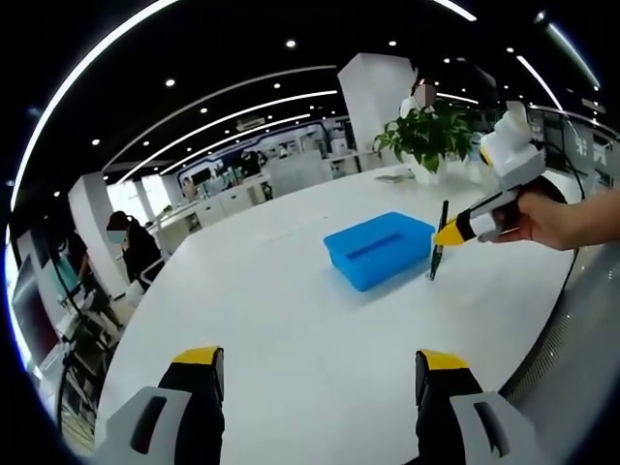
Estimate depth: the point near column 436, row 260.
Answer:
Estimated at 0.26 m.
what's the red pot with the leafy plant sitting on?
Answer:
The plant's pot is white, not red, and it's sitting on the white table.
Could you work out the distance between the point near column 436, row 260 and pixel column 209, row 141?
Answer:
Approximately 5.91 m.
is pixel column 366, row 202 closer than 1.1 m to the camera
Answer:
yes
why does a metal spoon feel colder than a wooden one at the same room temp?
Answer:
Metal conducts heat away from your hand faster than wood does.
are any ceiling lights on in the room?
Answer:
Yes, plenty of them.
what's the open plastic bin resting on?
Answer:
On the white tabletop.
